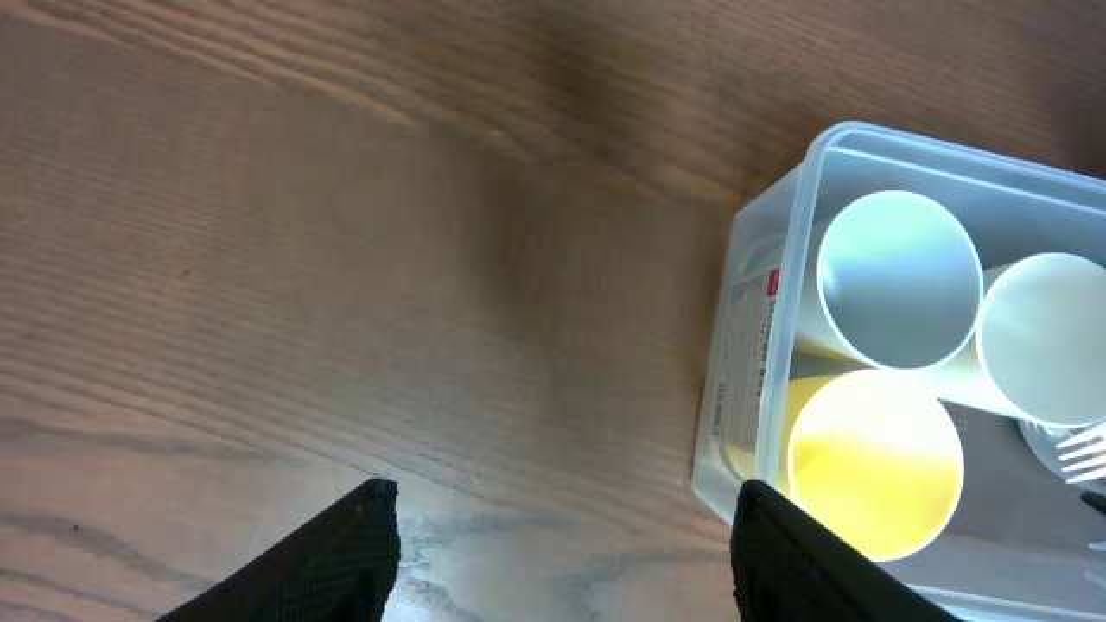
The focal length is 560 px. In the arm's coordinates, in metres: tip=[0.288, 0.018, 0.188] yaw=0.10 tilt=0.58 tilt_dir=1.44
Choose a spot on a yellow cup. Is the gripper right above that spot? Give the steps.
Yellow cup: pixel (873, 477)
Spot straight below the gripper: (494, 418)
Error right in the picture ≈ 0.159 m
Error up in the picture ≈ -0.019 m
Picture right, in the arm's axes = (cos(yaw), sin(yaw)) = (cos(0.10), sin(0.10)) = (0.995, 0.100)
Picture up, in the arm's axes = (-sin(yaw), cos(yaw)) = (-0.100, 0.995)
Move = error right * picture right + error up * picture up = 0.159 * (0.995, 0.100) + (-0.019) * (-0.100, 0.995) = (0.160, -0.003) m
Target = tip + move = (0.288, 0.018) + (0.160, -0.003) = (0.448, 0.015) m
Length of the move = sqrt(0.160^2 + (-0.003)^2) = 0.160 m
Lined up (within 0.02 m)? 0.160 >= 0.02, so no
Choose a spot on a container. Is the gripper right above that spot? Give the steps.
Container: pixel (1011, 567)
Spot straight below the gripper: (494, 418)
Error right in the picture ≈ 0.300 m
Error up in the picture ≈ -0.085 m
Picture right, in the arm's axes = (cos(yaw), sin(yaw)) = (cos(0.10), sin(0.10)) = (0.995, 0.100)
Picture up, in the arm's axes = (-sin(yaw), cos(yaw)) = (-0.100, 0.995)
Move = error right * picture right + error up * picture up = 0.300 * (0.995, 0.100) + (-0.085) * (-0.100, 0.995) = (0.307, -0.055) m
Target = tip + move = (0.288, 0.018) + (0.307, -0.055) = (0.595, -0.037) m
Length of the move = sqrt(0.307^2 + (-0.055)^2) = 0.312 m
Lined up (within 0.02 m)? 0.312 >= 0.02, so no
